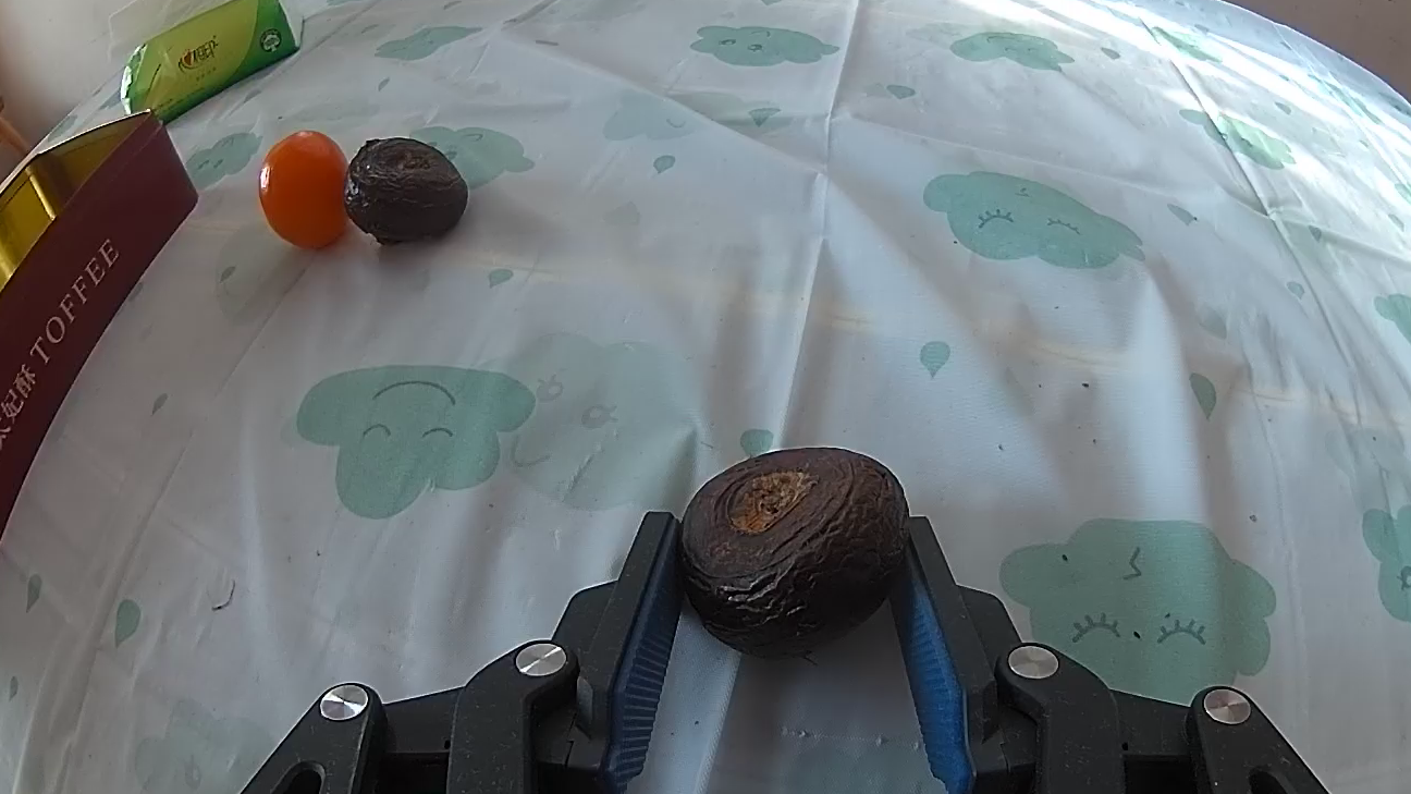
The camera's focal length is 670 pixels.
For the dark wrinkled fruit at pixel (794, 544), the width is 4cm.
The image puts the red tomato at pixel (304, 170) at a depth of 17cm.
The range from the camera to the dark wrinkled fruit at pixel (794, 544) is 10cm.
